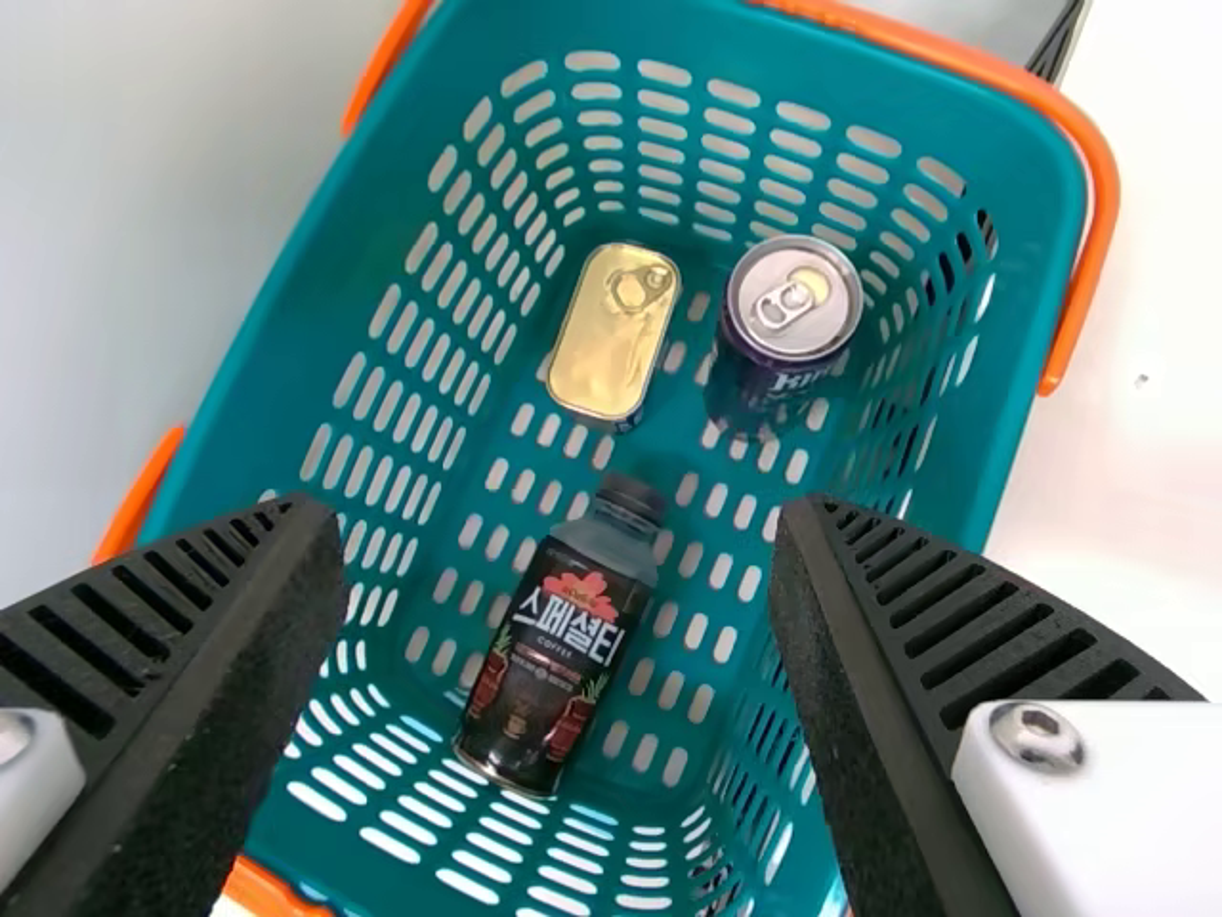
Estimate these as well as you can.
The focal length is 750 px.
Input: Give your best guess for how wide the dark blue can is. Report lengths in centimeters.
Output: 5.2
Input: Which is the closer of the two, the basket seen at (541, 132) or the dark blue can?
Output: dark blue can
